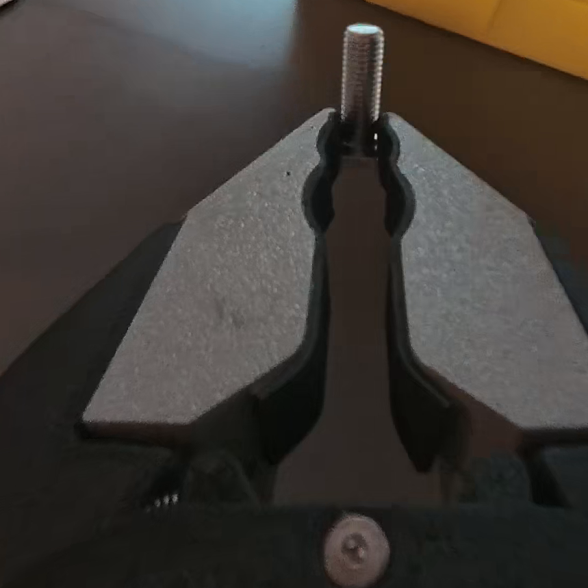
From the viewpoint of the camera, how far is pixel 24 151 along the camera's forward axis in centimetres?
23.9

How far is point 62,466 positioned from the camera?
70 mm

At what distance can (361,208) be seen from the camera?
243 mm

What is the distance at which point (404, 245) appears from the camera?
89 mm

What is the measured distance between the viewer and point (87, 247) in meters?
0.219

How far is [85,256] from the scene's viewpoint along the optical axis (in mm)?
217

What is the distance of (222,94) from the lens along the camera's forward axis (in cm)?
27.1

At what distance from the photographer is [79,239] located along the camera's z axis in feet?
0.722

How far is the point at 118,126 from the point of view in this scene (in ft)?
0.824
